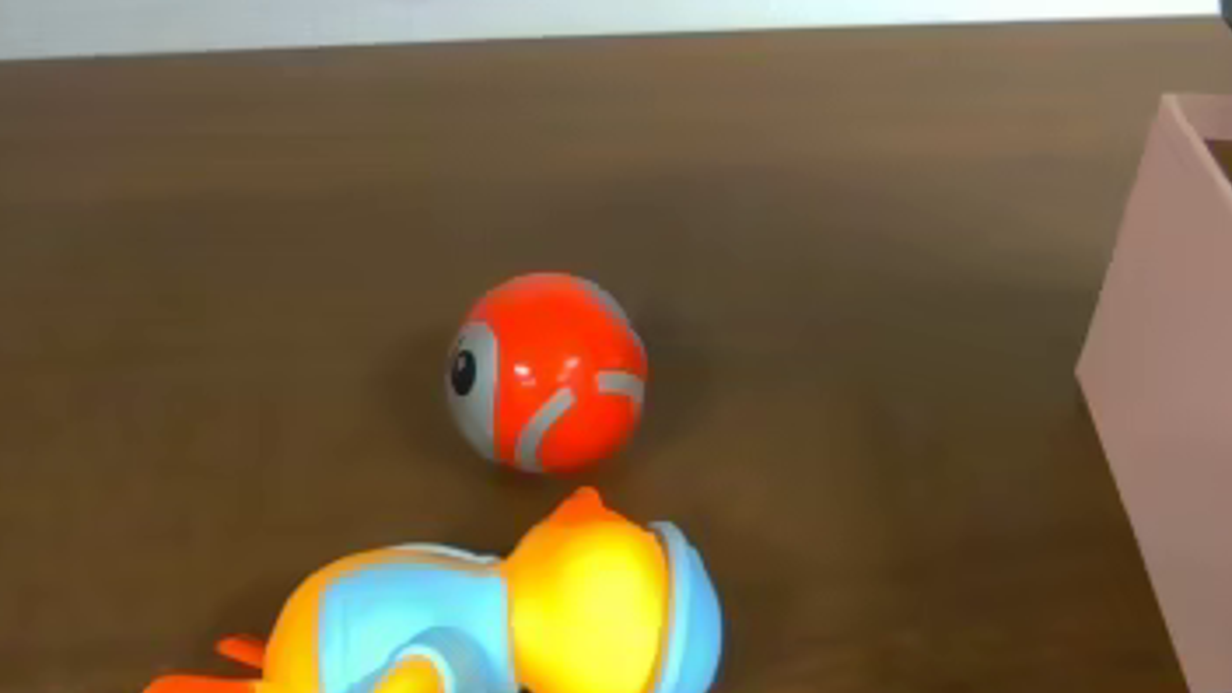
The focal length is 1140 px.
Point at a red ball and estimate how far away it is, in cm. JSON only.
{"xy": [551, 355], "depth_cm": 31.1}
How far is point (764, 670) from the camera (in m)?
0.290
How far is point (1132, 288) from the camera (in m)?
0.337
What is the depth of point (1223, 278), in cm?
28.2
